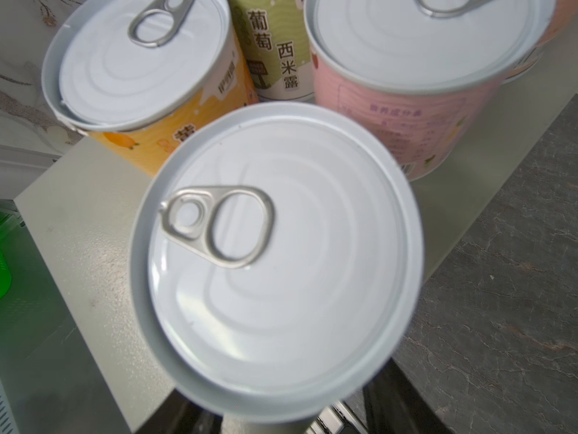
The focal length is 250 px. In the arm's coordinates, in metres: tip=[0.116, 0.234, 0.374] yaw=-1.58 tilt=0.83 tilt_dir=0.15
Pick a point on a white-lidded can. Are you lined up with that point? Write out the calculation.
White-lidded can: pixel (271, 332)
Going straight down, the gripper lands at: (291, 348)
Gap right in the picture: about 0.003 m
Gap up in the picture: about 0.009 m
Picture right, in the arm's axes = (cos(yaw), sin(yaw)) = (cos(-1.58), sin(-1.58)) = (-0.009, -1.000)
Picture up, in the arm's axes = (-sin(yaw), cos(yaw)) = (1.000, -0.009)
Move = gap right * picture right + gap up * picture up = 0.003 * (-0.009, -1.000) + 0.009 * (1.000, -0.009) = (0.009, -0.003) m
Goal = tip + move = (0.116, 0.234) + (0.009, -0.003) = (0.125, 0.231) m
Length of the move = sqrt(0.009^2 + (-0.003)^2) = 0.009 m
Lined up (within 0.02 m)? 0.009 < 0.02, so yes
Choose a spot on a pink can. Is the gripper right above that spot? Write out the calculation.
Pink can: pixel (410, 69)
Going straight down, the gripper lands at: (291, 348)
Gap right in the picture: about 0.045 m
Gap up in the picture: about 0.078 m
Picture right, in the arm's axes = (cos(yaw), sin(yaw)) = (cos(-1.58), sin(-1.58)) = (-0.009, -1.000)
Picture up, in the arm's axes = (-sin(yaw), cos(yaw)) = (1.000, -0.009)
Move = gap right * picture right + gap up * picture up = 0.045 * (-0.009, -1.000) + 0.078 * (1.000, -0.009) = (0.078, -0.046) m
Goal = tip + move = (0.116, 0.234) + (0.078, -0.046) = (0.194, 0.188) m
Length of the move = sqrt(0.078^2 + (-0.046)^2) = 0.091 m
Lined up (within 0.02 m)? 0.091 >= 0.02, so no
